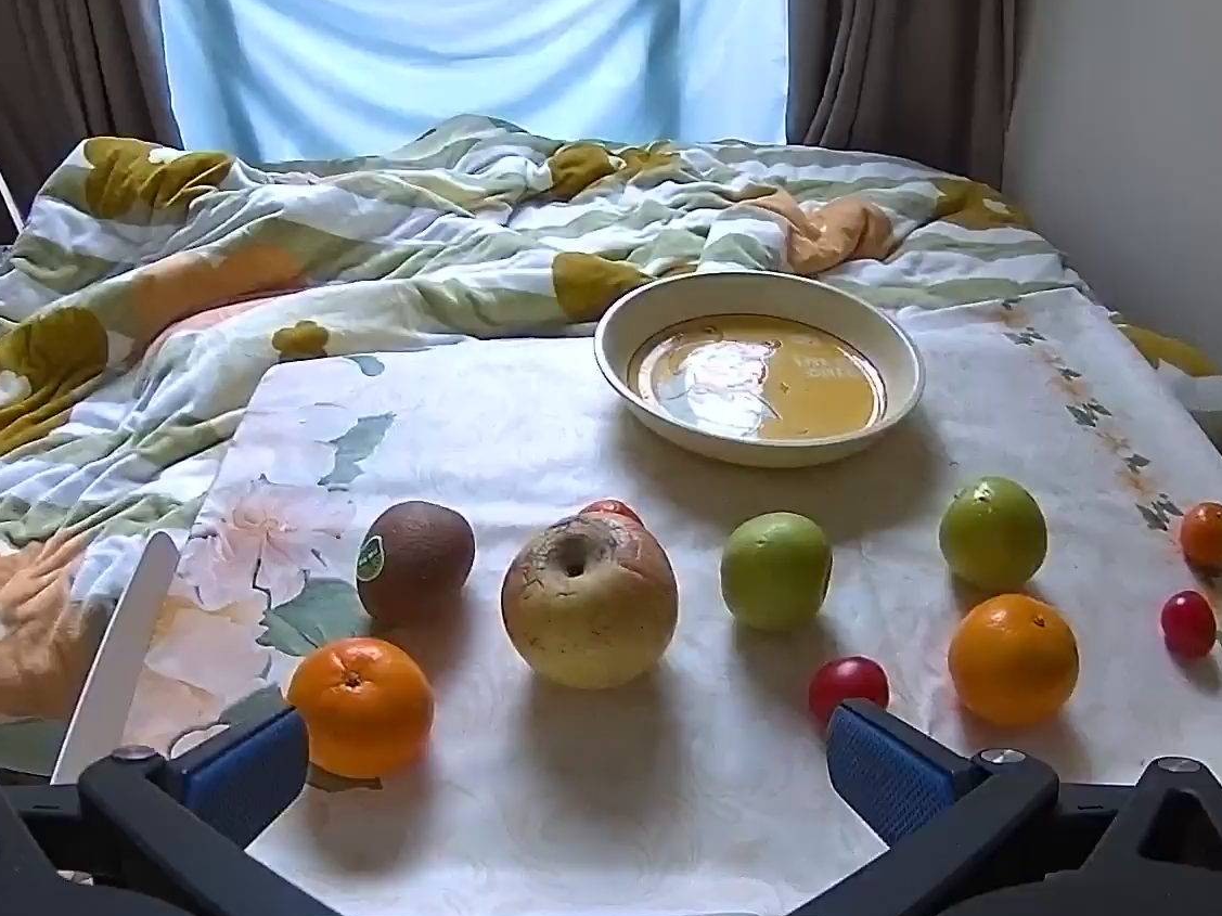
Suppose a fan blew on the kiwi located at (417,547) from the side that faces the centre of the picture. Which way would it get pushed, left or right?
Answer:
left
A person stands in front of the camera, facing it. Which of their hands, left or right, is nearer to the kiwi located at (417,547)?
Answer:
right
